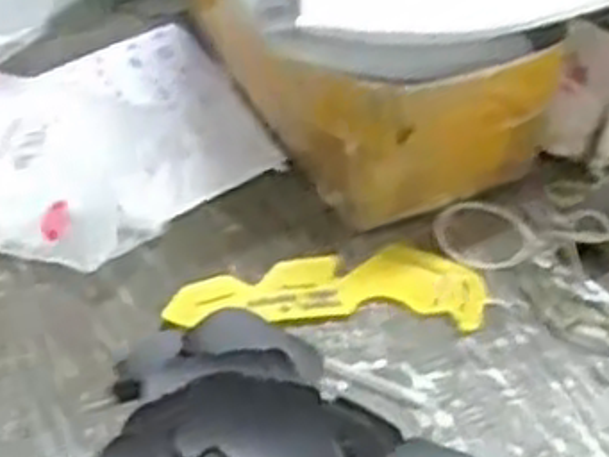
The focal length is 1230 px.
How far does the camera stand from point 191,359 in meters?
0.519

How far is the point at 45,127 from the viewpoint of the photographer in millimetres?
586

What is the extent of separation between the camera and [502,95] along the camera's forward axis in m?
0.565

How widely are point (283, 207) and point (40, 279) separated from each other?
126mm

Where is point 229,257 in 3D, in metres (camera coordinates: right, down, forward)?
(-0.036, 0.014, 0.579)

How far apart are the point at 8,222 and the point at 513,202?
247 millimetres

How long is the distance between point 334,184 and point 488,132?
7.5 cm

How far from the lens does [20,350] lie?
530 millimetres

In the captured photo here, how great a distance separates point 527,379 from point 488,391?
0.019 meters

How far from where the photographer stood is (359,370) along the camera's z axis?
542mm

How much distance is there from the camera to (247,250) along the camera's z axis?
1.911ft

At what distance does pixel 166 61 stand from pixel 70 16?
5.6cm

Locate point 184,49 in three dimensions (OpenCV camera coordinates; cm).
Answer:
(-6.6, -9.8, 67.7)

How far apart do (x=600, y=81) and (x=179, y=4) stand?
0.231m

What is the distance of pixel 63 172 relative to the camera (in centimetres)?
57.7

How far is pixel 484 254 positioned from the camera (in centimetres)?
60.1

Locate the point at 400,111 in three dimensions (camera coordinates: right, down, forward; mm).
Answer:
(43, -52, 558)

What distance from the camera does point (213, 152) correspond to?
0.629m
